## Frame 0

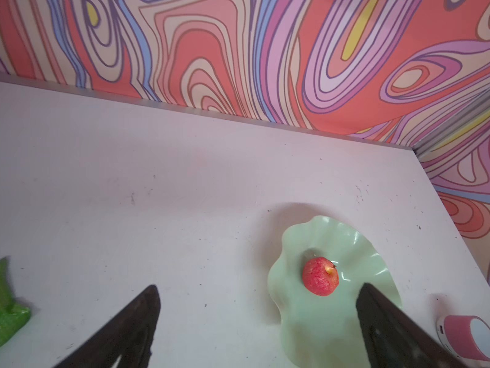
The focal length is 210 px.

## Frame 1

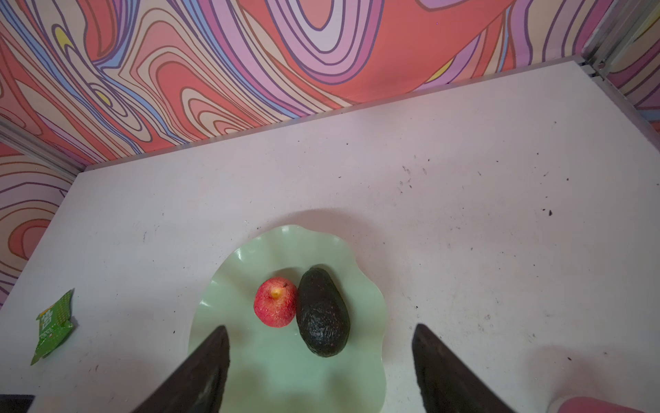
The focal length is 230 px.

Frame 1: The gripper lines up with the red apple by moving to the left.
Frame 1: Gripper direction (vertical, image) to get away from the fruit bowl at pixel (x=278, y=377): up.
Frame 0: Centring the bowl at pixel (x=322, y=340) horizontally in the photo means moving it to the left.
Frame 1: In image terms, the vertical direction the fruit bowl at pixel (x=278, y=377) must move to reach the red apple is up.
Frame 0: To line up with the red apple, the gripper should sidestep right.
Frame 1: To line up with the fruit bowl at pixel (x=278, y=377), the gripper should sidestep left.
